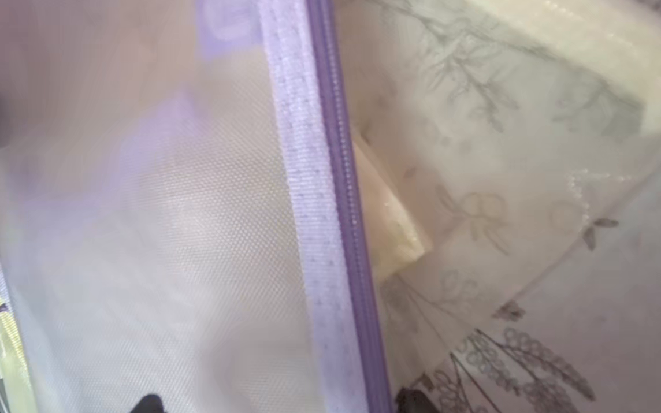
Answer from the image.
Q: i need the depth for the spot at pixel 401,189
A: 95mm.
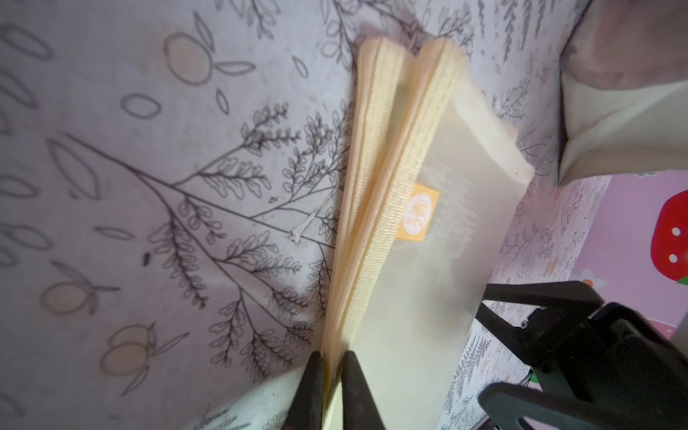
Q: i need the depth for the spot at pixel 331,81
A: 73mm.
